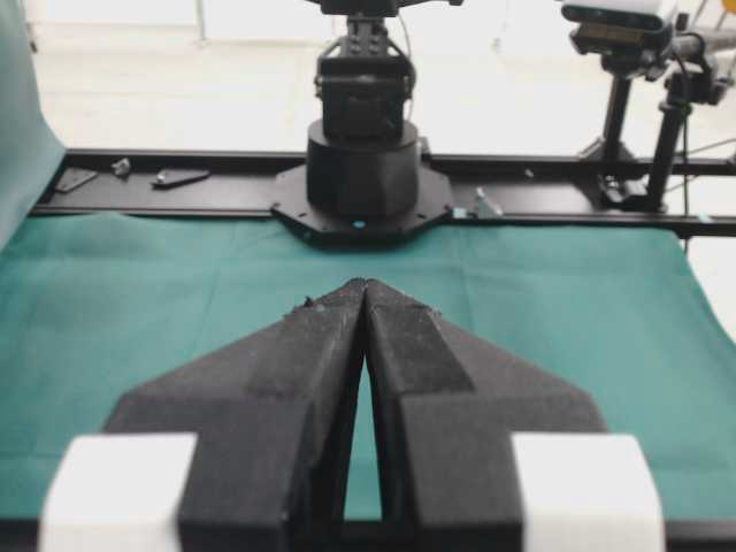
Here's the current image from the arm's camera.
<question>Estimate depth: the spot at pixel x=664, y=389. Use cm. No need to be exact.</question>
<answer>54</answer>
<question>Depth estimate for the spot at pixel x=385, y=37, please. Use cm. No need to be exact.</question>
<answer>64</answer>
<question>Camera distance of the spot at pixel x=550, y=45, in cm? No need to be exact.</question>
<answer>347</answer>
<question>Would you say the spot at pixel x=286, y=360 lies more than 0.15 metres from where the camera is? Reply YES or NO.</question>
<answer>NO</answer>
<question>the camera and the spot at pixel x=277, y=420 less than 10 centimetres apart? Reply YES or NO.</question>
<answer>YES</answer>
